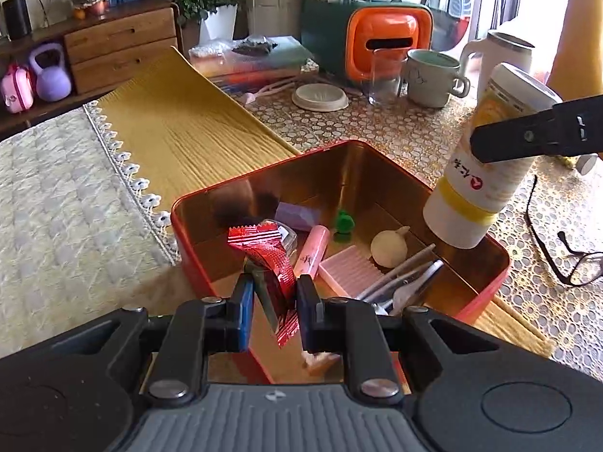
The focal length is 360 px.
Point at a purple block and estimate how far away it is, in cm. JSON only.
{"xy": [300, 215], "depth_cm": 29.5}
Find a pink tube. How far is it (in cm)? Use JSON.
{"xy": [311, 250], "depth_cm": 26.6}
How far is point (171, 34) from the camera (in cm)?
144.3
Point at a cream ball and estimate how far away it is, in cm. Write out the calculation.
Position in the image: (389, 248)
Edges: (370, 246), (408, 248)
Apparent size = sqrt((408 - 370)^2 + (248 - 246)^2) = 38 px
Actual size ≈ 2.9 cm
Depth = focal length * actual size / apparent size = 360 * 2.9 / 38 = 27.5 cm
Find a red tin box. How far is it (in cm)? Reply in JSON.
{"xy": [379, 169], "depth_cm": 30.5}
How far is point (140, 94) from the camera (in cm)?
53.6
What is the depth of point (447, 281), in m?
0.26
